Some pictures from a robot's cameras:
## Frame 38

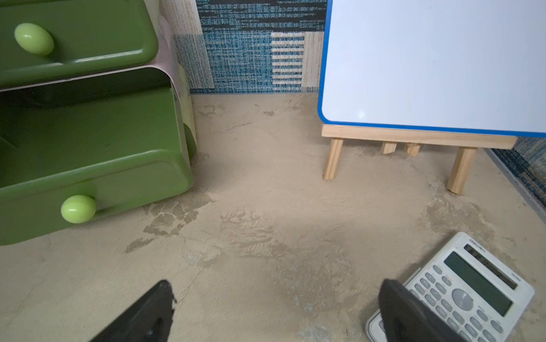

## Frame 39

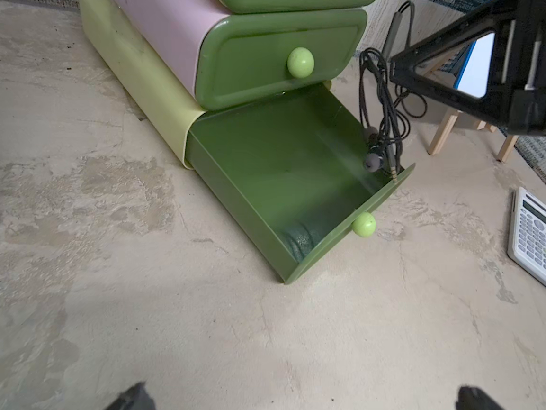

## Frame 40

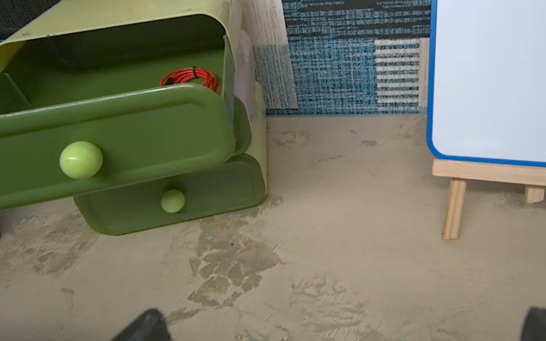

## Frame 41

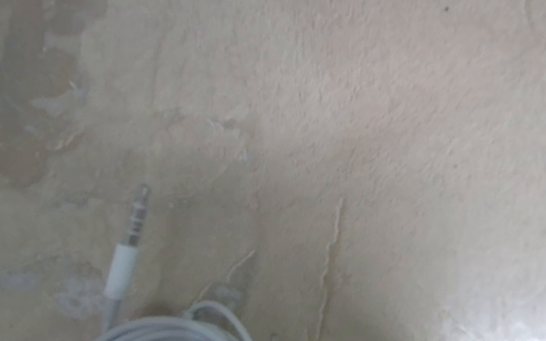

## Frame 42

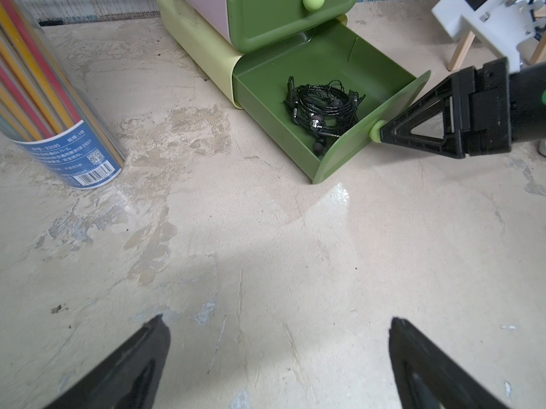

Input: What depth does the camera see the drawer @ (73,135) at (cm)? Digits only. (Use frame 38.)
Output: 28.0
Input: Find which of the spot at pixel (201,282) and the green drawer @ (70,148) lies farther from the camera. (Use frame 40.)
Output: spot at pixel (201,282)
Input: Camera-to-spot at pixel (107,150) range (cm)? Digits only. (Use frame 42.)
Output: 23.5
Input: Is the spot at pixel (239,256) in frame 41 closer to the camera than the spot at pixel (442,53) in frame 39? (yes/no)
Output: Yes
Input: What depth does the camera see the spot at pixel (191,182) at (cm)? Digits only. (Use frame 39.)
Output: 32.1
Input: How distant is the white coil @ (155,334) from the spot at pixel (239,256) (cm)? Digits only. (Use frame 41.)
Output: 2.7
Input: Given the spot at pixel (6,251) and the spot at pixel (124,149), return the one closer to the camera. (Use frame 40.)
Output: spot at pixel (124,149)
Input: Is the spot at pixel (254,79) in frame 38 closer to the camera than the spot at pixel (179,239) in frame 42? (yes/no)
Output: No
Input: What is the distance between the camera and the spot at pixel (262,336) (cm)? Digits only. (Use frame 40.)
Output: 35.5
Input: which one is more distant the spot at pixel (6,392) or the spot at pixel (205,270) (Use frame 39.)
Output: spot at pixel (205,270)
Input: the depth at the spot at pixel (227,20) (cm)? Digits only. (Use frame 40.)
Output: 35.6
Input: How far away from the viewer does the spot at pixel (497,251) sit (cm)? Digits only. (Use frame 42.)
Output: 24.5
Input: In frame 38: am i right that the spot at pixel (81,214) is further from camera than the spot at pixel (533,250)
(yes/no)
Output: No
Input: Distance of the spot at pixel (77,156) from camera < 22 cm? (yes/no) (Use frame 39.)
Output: No
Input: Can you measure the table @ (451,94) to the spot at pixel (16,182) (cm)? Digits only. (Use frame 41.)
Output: 11.1
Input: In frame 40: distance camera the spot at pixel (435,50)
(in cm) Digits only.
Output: 31.8
